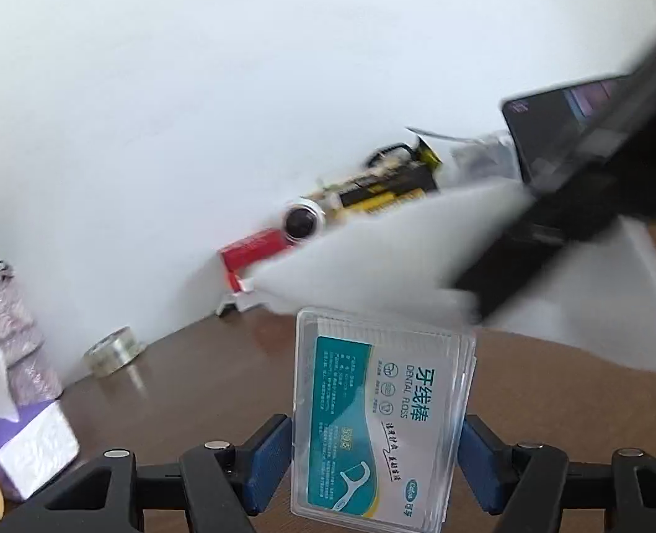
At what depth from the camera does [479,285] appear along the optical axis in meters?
0.117

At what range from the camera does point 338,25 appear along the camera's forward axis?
822 mm

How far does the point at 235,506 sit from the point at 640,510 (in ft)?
0.240

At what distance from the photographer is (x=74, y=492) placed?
7.5 cm

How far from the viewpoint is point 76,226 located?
0.724m

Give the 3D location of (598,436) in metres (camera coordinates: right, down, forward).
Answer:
(0.131, 0.081, 0.186)

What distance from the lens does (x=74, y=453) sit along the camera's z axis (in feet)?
1.283

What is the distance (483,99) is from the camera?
36.06 inches

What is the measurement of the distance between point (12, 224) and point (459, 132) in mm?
883

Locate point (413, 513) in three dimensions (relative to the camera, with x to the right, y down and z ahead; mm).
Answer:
(25, 76, 126)

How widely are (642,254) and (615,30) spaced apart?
1368mm

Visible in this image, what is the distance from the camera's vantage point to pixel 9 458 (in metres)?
0.320

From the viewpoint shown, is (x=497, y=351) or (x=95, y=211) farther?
(x=95, y=211)

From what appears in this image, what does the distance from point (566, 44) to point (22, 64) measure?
1.217 meters

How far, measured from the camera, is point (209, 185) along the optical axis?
787mm

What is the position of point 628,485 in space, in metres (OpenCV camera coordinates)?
(0.057, 0.041, 0.067)

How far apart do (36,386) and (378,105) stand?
0.796 meters

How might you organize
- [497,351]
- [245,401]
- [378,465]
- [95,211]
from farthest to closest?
[95,211] > [245,401] > [497,351] > [378,465]

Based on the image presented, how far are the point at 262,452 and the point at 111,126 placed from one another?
77.9cm

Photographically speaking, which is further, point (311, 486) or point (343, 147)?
point (343, 147)

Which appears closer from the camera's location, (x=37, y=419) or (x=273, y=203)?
(x=37, y=419)

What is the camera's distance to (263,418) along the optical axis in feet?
1.146

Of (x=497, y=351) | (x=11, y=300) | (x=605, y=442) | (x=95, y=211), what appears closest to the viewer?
(x=605, y=442)
